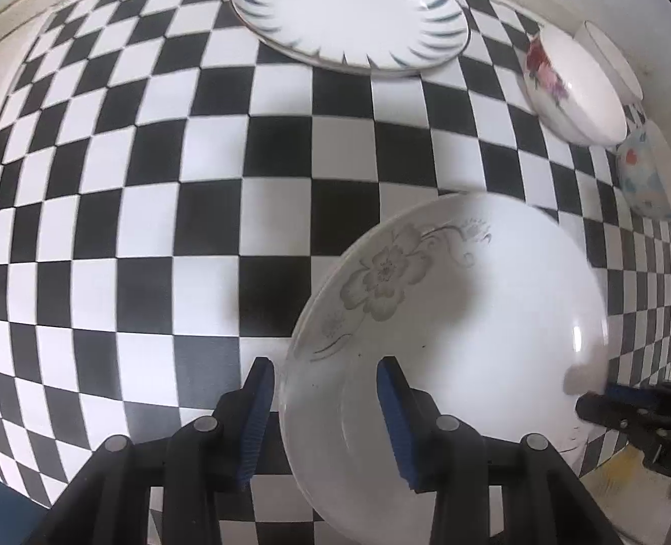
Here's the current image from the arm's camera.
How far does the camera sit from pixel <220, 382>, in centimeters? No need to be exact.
16 centimeters

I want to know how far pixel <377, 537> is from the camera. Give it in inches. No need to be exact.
5 inches

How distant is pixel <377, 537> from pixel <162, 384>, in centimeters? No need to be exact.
16 centimeters

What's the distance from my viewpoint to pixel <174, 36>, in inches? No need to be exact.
7 inches

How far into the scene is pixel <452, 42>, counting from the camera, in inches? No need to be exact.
8 inches

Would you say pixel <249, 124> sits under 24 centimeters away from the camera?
yes

